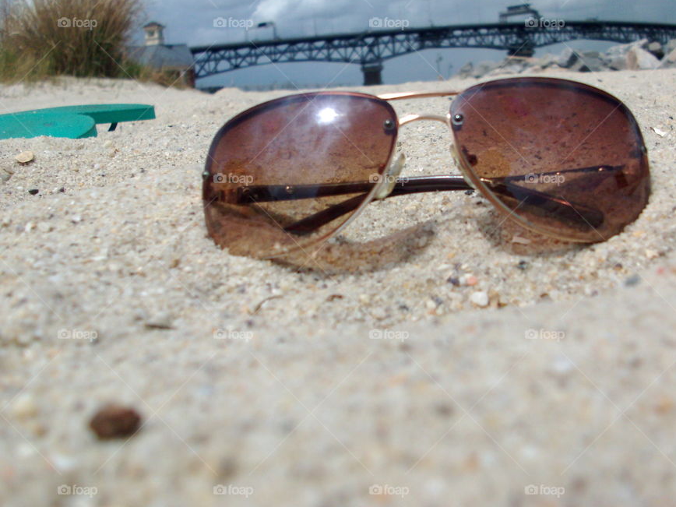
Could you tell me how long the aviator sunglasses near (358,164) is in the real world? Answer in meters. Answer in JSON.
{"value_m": 0.138}

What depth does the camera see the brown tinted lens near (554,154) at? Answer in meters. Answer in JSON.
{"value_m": 0.203}

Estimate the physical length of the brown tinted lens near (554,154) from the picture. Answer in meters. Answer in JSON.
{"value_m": 0.068}

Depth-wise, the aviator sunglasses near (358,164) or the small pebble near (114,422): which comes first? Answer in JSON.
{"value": "small pebble"}

